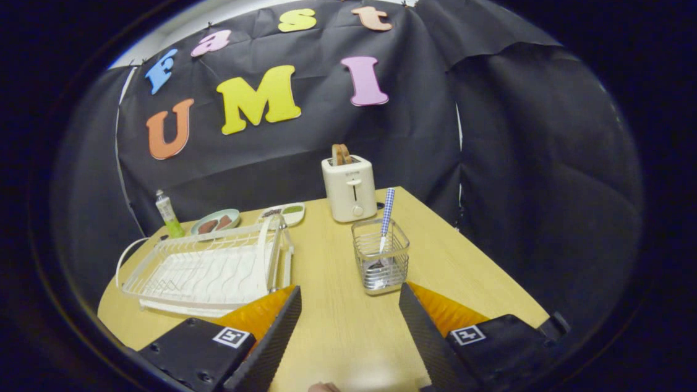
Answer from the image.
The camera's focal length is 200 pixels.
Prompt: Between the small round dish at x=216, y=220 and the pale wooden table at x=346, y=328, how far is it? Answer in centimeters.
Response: 66.9 cm

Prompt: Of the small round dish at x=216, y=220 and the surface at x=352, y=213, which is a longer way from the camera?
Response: The small round dish at x=216, y=220

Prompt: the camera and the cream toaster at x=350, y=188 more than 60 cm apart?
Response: No

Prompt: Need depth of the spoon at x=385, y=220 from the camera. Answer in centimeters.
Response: 30.8 cm

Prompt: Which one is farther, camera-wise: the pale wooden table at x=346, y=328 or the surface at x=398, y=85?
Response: The surface at x=398, y=85

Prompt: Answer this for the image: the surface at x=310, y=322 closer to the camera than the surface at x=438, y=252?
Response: Yes

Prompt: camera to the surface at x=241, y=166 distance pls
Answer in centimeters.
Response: 73.6 cm

